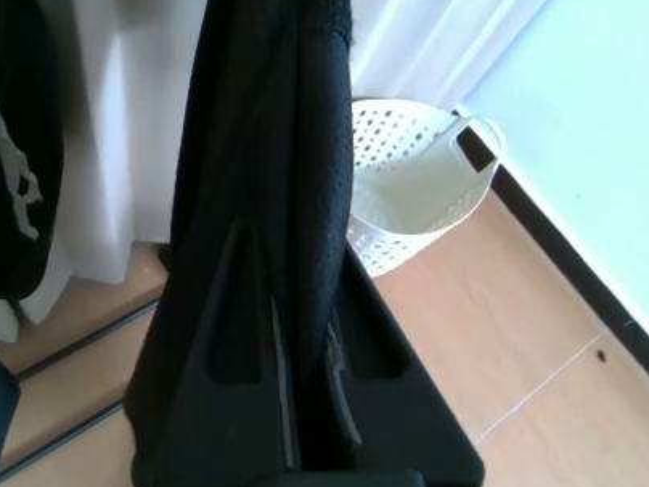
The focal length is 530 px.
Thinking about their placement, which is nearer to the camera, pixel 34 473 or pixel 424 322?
pixel 34 473

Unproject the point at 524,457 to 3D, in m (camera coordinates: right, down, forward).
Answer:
(0.479, 0.521, 1.360)

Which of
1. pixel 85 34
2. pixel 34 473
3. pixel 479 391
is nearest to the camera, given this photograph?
pixel 85 34

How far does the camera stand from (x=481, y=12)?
114.9cm

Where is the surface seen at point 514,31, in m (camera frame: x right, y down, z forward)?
(0.442, -0.502, 1.324)

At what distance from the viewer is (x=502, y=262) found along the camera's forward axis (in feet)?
5.273

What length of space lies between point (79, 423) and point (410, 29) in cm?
106.1

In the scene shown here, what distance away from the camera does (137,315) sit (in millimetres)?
1211

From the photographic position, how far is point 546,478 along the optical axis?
1351 millimetres

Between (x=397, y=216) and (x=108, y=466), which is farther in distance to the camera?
(x=397, y=216)

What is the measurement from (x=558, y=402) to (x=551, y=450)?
12.9 cm

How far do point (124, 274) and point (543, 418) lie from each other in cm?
111.4

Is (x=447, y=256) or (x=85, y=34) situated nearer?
(x=85, y=34)

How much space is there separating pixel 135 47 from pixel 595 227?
1270mm

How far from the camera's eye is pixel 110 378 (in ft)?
3.705

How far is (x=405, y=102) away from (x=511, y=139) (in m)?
0.387

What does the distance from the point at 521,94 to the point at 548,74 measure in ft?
0.287

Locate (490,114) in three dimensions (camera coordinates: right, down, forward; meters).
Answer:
(0.447, -0.354, 1.531)

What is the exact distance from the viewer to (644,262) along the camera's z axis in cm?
144.4

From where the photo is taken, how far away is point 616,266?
1505 millimetres

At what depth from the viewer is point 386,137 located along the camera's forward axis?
140.4cm

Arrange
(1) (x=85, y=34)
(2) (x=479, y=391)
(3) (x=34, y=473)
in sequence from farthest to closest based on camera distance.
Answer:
(2) (x=479, y=391)
(3) (x=34, y=473)
(1) (x=85, y=34)

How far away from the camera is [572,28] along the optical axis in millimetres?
1275
